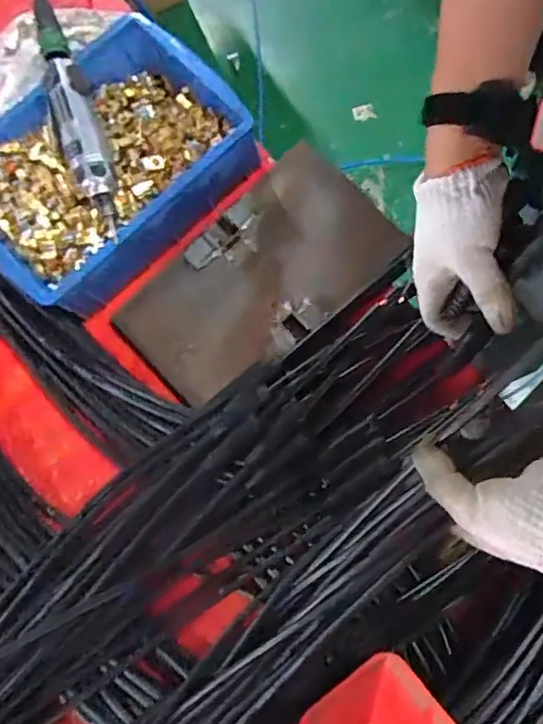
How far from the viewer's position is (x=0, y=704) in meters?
0.583

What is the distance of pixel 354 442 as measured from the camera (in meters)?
0.575

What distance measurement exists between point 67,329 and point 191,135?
0.817 ft

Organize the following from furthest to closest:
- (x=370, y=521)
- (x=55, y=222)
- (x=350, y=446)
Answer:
(x=55, y=222)
(x=350, y=446)
(x=370, y=521)

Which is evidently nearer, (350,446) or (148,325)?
(350,446)

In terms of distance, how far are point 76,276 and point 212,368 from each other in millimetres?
160

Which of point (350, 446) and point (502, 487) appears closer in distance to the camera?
point (502, 487)

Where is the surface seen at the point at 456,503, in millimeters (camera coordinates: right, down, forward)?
(141, 106, 417)

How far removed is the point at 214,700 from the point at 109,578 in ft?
0.476

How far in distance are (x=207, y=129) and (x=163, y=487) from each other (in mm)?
394

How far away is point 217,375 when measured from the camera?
64.8 centimetres

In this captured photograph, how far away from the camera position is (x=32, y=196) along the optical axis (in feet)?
2.223

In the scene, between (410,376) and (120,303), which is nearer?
(410,376)

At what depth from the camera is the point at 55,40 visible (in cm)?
69.5

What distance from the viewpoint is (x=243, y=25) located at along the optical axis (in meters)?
1.740

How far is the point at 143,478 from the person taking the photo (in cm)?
61.7

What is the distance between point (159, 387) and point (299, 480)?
0.190m

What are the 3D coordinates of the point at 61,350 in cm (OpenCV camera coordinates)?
(-20.6, -1.0, 67.5)

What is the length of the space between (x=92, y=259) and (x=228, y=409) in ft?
0.681

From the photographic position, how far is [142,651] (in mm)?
594

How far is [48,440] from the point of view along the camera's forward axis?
0.698 m

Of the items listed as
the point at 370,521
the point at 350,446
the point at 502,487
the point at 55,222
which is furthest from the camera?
the point at 55,222

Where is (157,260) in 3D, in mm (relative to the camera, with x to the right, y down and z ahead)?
(-117, -114, 716)
